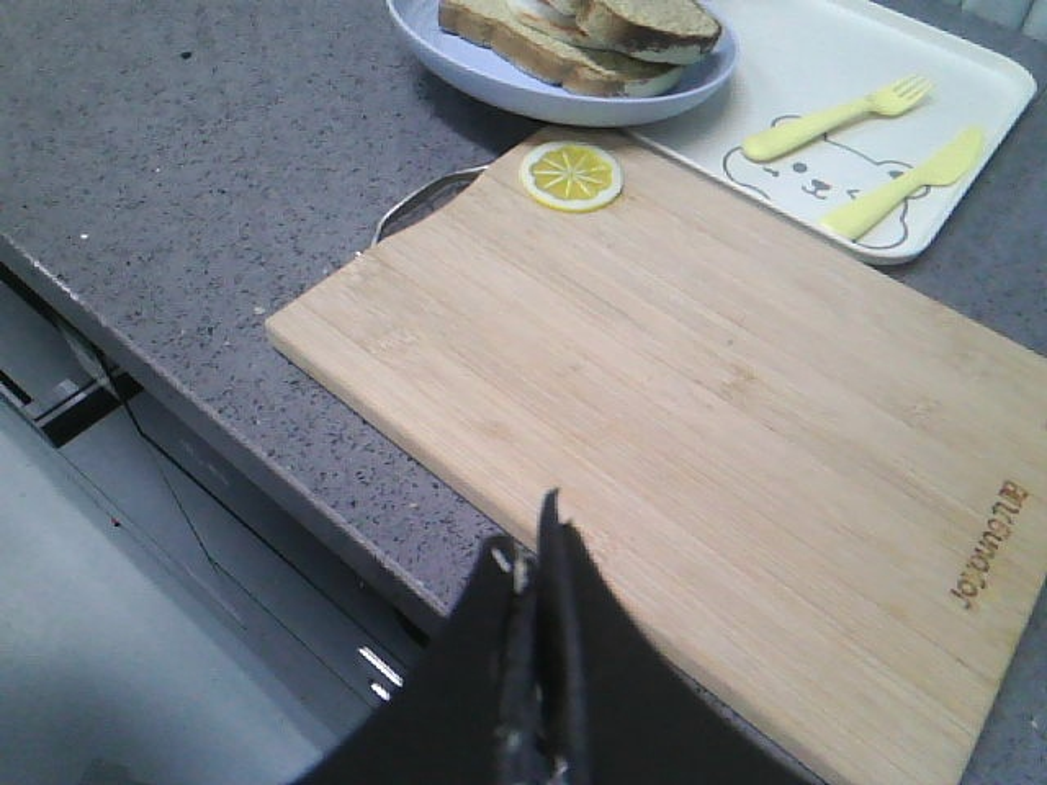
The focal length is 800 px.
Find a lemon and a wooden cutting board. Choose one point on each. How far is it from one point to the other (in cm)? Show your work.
Lemon: at (573, 175), depth ≈ 45.0 cm
Wooden cutting board: at (794, 453), depth ≈ 35.0 cm
Gap across the image ≈ 17.0 cm
Depth gap = 45.0 - 35.0 = 10.0 cm
Straight-line distance = √(gap across the image² + depth gap²) = √(17.0² + 10.0²) = 19.7 cm
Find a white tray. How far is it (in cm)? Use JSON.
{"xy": [812, 53], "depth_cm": 58.0}
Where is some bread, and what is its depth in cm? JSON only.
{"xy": [586, 72], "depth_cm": 47.5}
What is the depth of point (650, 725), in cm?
6.8
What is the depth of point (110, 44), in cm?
53.0
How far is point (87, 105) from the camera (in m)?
0.49
